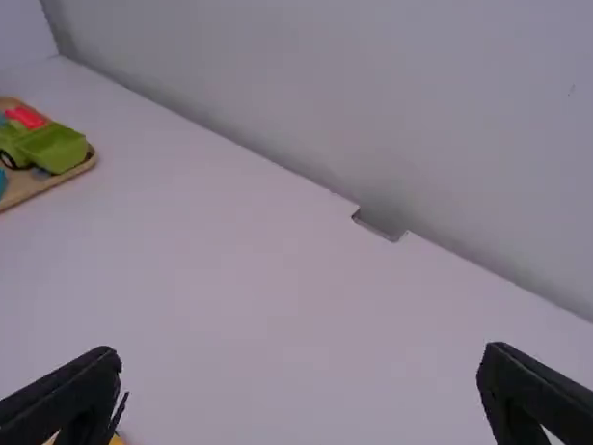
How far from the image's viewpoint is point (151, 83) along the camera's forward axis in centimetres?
67.4

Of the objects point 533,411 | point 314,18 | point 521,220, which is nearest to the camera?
point 533,411

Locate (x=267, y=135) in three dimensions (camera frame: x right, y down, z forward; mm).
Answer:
(-43, -130, 569)

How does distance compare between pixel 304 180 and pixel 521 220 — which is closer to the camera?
pixel 521 220

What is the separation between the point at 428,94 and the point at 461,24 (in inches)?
2.76

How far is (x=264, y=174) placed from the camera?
0.534 m

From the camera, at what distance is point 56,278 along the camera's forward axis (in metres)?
0.382

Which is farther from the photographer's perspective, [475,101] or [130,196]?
[130,196]

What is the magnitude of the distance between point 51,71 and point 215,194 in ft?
1.624

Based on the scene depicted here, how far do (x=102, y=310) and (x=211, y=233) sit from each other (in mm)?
140

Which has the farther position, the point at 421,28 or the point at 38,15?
the point at 38,15

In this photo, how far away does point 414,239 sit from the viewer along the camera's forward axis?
46.1 cm

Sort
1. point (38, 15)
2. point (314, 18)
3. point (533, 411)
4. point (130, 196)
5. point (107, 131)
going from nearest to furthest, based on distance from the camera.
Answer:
point (533, 411) → point (314, 18) → point (130, 196) → point (107, 131) → point (38, 15)

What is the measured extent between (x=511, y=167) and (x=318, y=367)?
0.908 ft

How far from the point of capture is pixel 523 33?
0.325m

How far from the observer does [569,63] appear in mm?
315

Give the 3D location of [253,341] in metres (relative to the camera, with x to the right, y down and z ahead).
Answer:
(-0.040, 0.109, 0.347)

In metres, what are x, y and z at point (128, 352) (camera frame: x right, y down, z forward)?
(-0.148, 0.115, 0.331)

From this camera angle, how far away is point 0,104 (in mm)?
609

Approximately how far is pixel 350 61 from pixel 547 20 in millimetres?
190

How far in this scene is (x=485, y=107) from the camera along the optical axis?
0.370 metres

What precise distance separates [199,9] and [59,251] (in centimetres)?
36.6

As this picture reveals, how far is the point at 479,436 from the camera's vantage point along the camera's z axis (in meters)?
0.298
